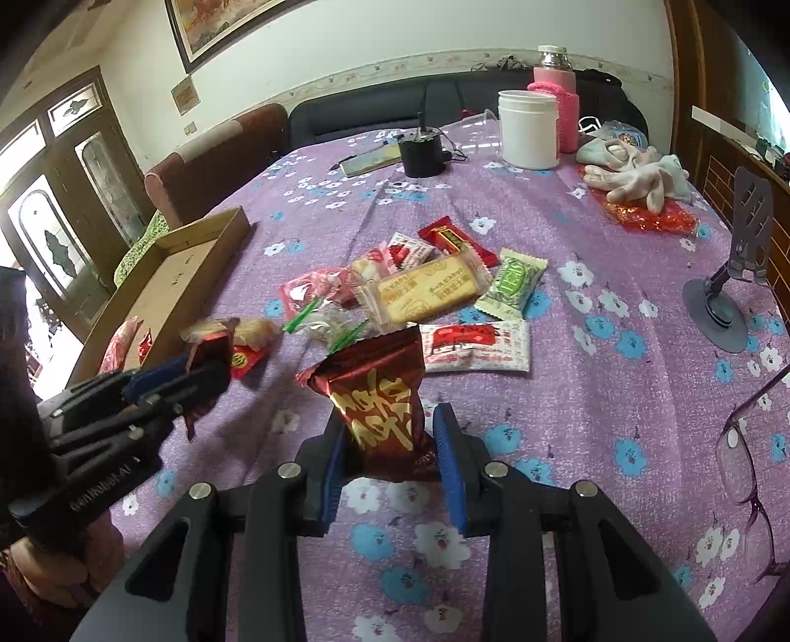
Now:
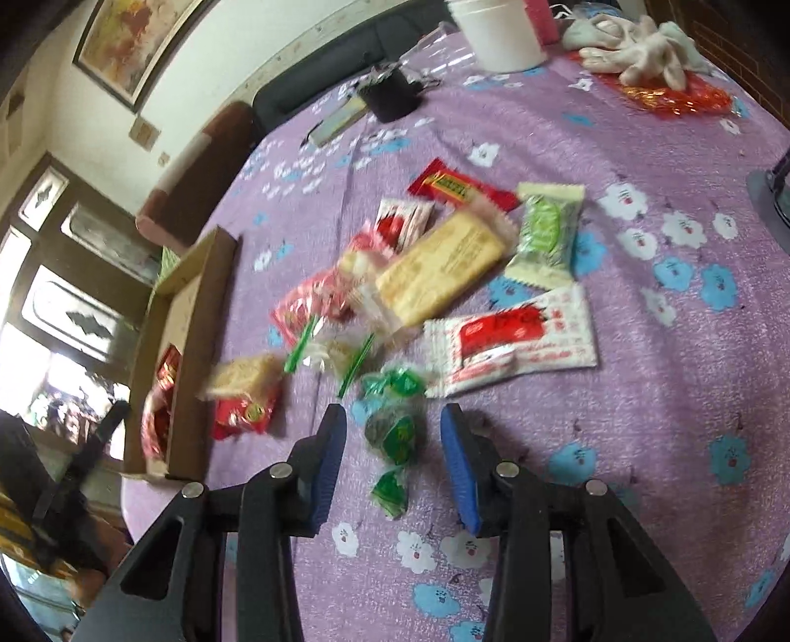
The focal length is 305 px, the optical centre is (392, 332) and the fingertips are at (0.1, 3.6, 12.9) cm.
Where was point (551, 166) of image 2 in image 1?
[529, 239]
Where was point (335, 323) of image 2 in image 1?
[337, 306]
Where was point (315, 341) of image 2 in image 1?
[318, 313]
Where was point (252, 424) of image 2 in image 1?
[231, 369]
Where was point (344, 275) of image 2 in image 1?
[355, 274]
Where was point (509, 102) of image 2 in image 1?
[515, 189]
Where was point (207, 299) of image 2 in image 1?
[211, 264]
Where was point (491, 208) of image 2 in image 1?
[477, 260]
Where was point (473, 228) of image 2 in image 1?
[461, 269]
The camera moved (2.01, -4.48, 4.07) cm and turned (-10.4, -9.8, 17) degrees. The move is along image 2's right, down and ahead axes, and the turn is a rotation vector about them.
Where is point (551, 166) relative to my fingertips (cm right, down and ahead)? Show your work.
Match in image 1: (529, 239)
Lens distortion: too large to triangulate
Depth ≈ 14.4 cm
Right of the camera ≈ 9.6 cm
Down from the camera ≈ -9.9 cm
From the fingertips = (right, down, depth) - fingertips = (9.6, -9.9, 14.4) - (0.1, 3.6, 12.9) = (9.5, -13.5, 1.5) cm
Would closing now pinch that exact spot? no
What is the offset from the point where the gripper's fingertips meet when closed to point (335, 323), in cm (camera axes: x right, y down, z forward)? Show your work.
Match in image 1: (337, 306)
Lens distortion: small
Corrected for the turn = (337, 306) rotated by (10.4, 9.8, -17) degrees = (375, 260)
Parallax in y = 260 - 323 = -63 px
Pixels from centre = 260 - 332 = -72 px
Depth = (focal length · move down - pixels from centre · move ahead) / parallax = (305 · (-4.48) - (-72) · 4.07) / (-63) = (-1366.4 - (-293.04)) / (-63) = -1073.36 / (-63) = 17.0 cm
Right of the camera = (x - centre x) · depth / focal length = (335 - 392) · 17.0 / 305 = -3.2 cm
Down from the camera = (y - centre y) · depth / focal length = (323 - 332) · 17.0 / 305 = -0.5 cm
From the fingertips = (right, down, depth) - fingertips = (-3.2, -0.5, 17.0) - (0.1, 3.6, 12.9) = (-3.3, -4.1, 4.1) cm
Would closing now pinch that exact spot? no
